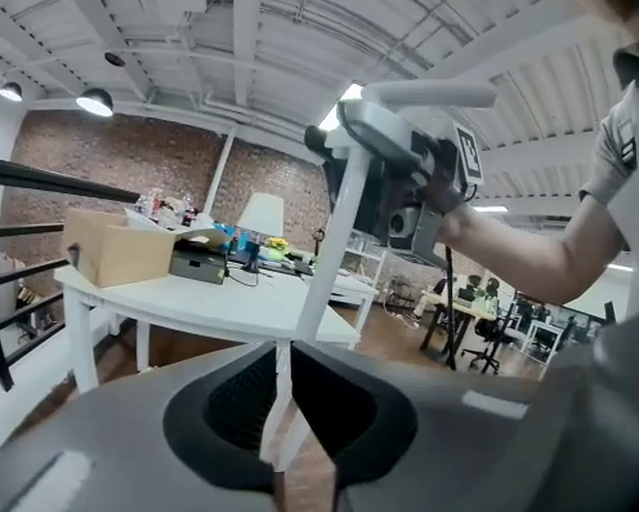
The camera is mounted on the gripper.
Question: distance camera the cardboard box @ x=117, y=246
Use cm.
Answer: 28.3 cm

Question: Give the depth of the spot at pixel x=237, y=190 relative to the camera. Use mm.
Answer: 2987 mm

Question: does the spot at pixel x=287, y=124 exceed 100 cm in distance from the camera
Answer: yep

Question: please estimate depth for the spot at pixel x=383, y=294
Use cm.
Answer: 445.3 cm

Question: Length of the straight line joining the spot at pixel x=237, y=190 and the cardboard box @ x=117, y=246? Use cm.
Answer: 306.7 cm

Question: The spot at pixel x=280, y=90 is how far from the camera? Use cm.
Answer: 229.4 cm

